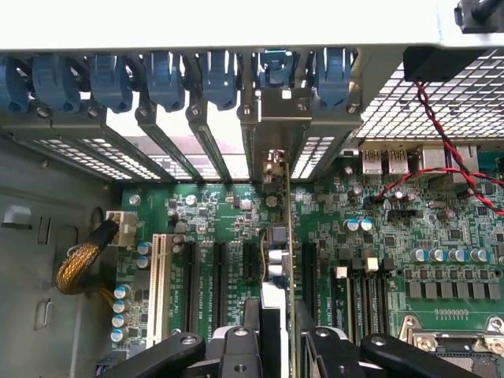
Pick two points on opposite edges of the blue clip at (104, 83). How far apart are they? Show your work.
Actual span ≈ 1.3 cm
Edge pixels: (91, 85), (129, 80)
Apparent span = √((129 − 91)² + (85 − 80)²) = 38 px
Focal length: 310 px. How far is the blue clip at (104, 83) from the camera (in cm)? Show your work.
Distance = focal length × actual span ÷ apparent span = 310 × 1.3 ÷ 38 = 10.6 cm
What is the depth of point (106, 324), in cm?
21.6
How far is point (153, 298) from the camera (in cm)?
20.7
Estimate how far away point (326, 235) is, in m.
0.218
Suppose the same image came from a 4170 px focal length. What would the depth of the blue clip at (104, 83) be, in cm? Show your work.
Distance = focal length × actual span ÷ apparent span = 4170 × 1.3 ÷ 38 = 142.7 cm
